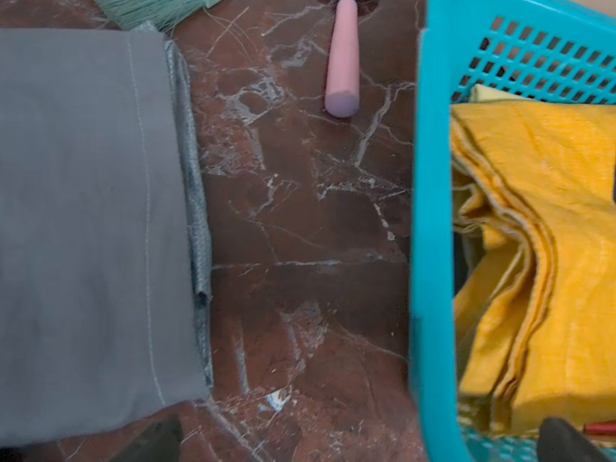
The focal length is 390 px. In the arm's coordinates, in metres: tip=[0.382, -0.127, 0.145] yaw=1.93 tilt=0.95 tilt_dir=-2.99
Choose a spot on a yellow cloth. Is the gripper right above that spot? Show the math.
Yellow cloth: pixel (558, 347)
Where the gripper would land: (287, 428)
Error right in the image ≈ 0.134 m
Error up in the image ≈ 0.036 m
Image right, in the arm's axes = (cos(yaw), sin(yaw)) = (cos(1.93), sin(1.93)) = (-0.352, 0.936)
Image up, in the arm's axes = (-sin(yaw), cos(yaw)) = (-0.936, -0.352)
Move = error right * image right + error up * image up = 0.134 * (-0.352, 0.936) + 0.036 * (-0.936, -0.352) = (-0.081, 0.113) m
Target = tip + move = (0.382, -0.127) + (-0.081, 0.113) = (0.301, -0.014) m
Length of the move = sqrt((-0.081)^2 + 0.113^2) = 0.139 m
Lined up (within 0.02 m)? 0.139 >= 0.02, so no
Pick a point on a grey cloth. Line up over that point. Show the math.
Grey cloth: pixel (88, 349)
Where the gripper would land: (287, 428)
Error right in the image ≈ -0.097 m
Error up in the image ≈ 0.031 m
Image right, in the arm's axes = (cos(yaw), sin(yaw)) = (cos(1.93), sin(1.93)) = (-0.352, 0.936)
Image up, in the arm's axes = (-sin(yaw), cos(yaw)) = (-0.936, -0.352)
Move = error right * image right + error up * image up = -0.097 * (-0.352, 0.936) + 0.031 * (-0.936, -0.352) = (0.005, -0.102) m
Target = tip + move = (0.382, -0.127) + (0.005, -0.102) = (0.387, -0.229) m
Length of the move = sqrt(0.005^2 + (-0.102)^2) = 0.102 m
Lined up before moving (within 0.02 m)? 0.102 >= 0.02, so no
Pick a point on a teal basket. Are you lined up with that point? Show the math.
Teal basket: pixel (507, 37)
Where the gripper would land: (287, 428)
Error right in the image ≈ 0.113 m
Error up in the image ≈ 0.209 m
Image right, in the arm's axes = (cos(yaw), sin(yaw)) = (cos(1.93), sin(1.93)) = (-0.352, 0.936)
Image up, in the arm's axes = (-sin(yaw), cos(yaw)) = (-0.936, -0.352)
Move = error right * image right + error up * image up = 0.113 * (-0.352, 0.936) + 0.209 * (-0.936, -0.352) = (-0.235, 0.032) m
Target = tip + move = (0.382, -0.127) + (-0.235, 0.032) = (0.147, -0.095) m
Length of the move = sqrt((-0.235)^2 + 0.032^2) = 0.237 m
Lined up (within 0.02 m)? 0.237 >= 0.02, so no
